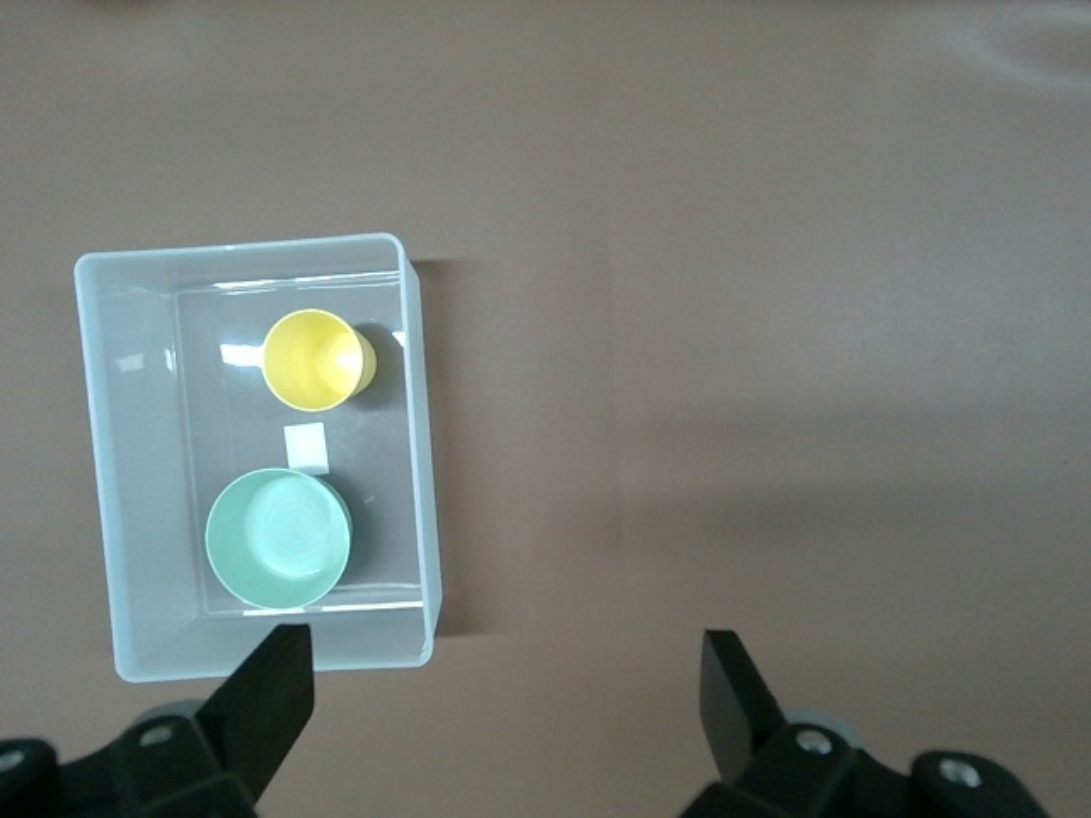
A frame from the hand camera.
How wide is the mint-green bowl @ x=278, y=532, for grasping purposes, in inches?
4.6 in
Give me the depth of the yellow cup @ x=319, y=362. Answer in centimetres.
56.8 cm
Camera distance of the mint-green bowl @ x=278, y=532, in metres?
0.590 m
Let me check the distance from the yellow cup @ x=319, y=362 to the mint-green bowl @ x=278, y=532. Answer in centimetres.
15.9 cm
